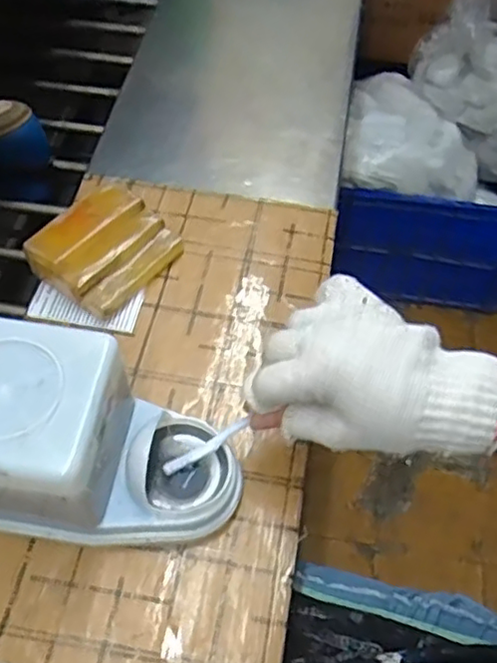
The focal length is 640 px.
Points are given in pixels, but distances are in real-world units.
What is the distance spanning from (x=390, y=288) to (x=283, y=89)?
0.891 metres

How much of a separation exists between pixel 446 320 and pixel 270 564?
1.300 meters

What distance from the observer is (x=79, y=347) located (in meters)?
0.367

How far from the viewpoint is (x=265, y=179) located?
63.1cm

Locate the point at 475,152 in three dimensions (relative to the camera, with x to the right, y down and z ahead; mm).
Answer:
(471, -367, 1390)

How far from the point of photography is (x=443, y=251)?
4.735 feet

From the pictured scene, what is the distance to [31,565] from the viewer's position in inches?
15.35

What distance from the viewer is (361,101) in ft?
4.307

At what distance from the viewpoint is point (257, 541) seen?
1.338 ft

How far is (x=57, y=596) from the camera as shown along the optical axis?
0.380 meters

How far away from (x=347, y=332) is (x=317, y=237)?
23.0cm

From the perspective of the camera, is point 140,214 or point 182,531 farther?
point 140,214

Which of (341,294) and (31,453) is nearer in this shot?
(31,453)

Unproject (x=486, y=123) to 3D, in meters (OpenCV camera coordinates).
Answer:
(0.470, -0.406, 1.329)

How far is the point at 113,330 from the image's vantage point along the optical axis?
50.2 centimetres

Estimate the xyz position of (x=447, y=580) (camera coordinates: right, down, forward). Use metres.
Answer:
(0.363, 0.454, 1.133)

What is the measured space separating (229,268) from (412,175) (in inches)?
33.99

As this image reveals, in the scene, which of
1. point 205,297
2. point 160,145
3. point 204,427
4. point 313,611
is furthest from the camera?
point 160,145

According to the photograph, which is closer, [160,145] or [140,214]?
[140,214]

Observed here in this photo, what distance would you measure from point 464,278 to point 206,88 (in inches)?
37.74

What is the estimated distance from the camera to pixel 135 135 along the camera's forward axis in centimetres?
65.9

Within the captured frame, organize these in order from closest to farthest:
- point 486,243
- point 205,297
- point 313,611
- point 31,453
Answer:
point 31,453, point 313,611, point 205,297, point 486,243

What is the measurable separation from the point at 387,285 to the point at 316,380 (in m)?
1.236
